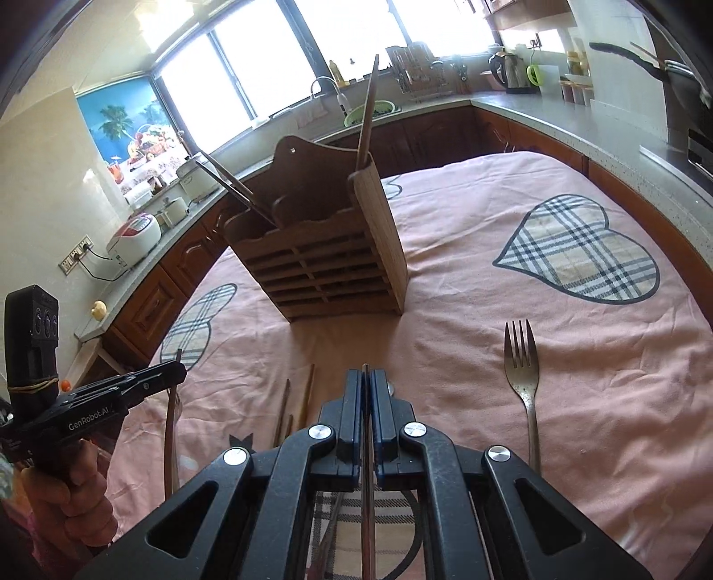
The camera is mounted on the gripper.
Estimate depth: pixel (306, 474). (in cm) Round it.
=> Roughly 6 cm
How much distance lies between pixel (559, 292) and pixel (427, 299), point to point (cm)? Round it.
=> Roughly 13 cm
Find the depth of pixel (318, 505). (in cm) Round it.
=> Roughly 15 cm
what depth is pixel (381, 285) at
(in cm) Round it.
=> Roughly 23 cm
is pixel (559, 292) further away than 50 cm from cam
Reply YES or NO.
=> NO
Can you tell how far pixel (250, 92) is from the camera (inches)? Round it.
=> Roughly 58 in
